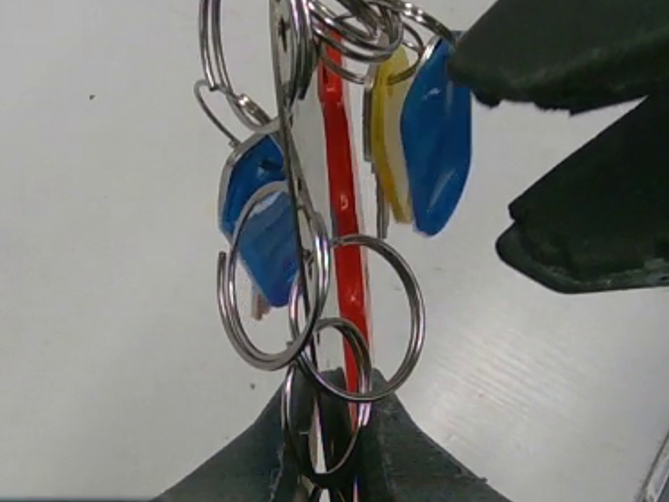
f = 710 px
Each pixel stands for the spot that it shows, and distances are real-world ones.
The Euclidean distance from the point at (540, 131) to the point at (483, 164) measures 4.8 centimetres.
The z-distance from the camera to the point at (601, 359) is 43.0 centimetres.
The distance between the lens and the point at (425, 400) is 42.9 centimetres.
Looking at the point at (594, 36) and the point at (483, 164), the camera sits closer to the point at (594, 36).
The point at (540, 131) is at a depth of 49.6 centimetres.
